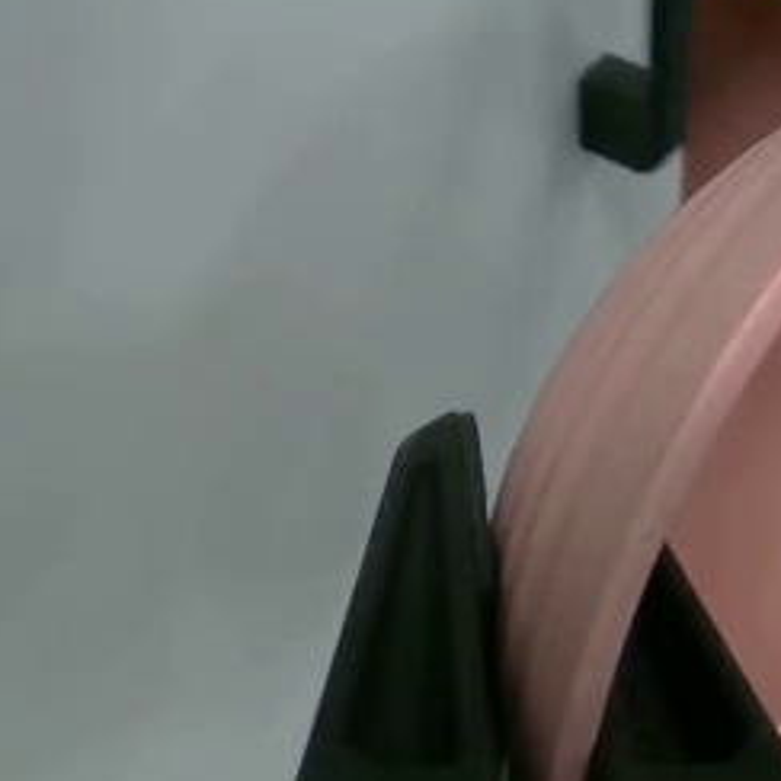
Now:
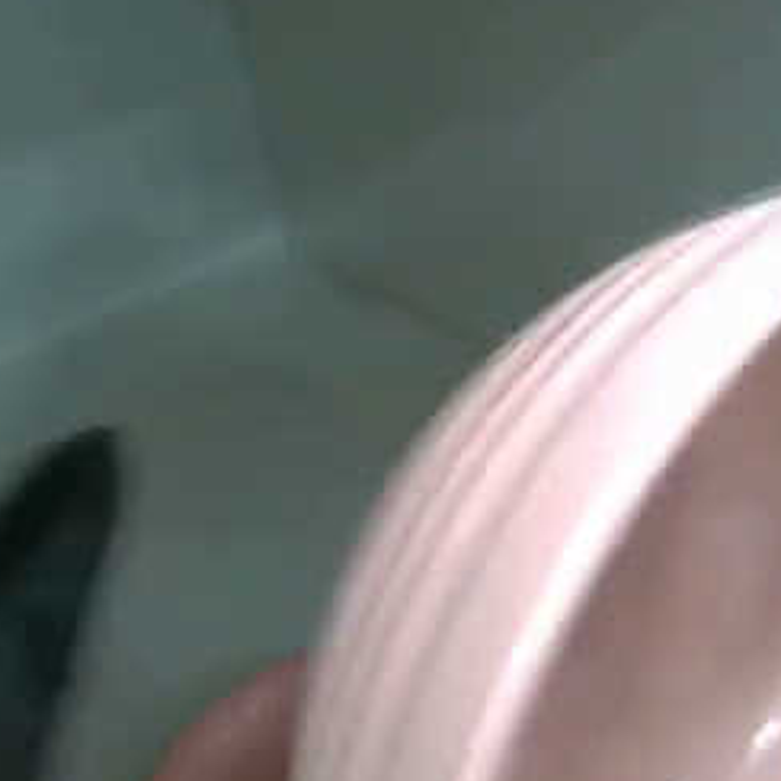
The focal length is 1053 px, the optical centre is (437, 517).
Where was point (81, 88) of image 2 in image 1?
out of view
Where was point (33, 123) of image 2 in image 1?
out of view
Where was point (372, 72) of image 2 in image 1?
out of view
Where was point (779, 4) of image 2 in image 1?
out of view
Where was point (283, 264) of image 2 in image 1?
out of view
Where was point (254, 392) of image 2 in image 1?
out of view
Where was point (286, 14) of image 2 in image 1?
out of view
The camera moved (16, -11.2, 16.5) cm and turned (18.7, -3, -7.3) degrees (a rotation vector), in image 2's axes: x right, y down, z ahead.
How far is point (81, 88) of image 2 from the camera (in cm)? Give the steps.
In image 1: out of view, so can't triangulate
Depth by eye: about 54.0 cm
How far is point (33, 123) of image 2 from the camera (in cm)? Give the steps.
In image 1: out of view, so can't triangulate
Depth by eye: about 53.5 cm
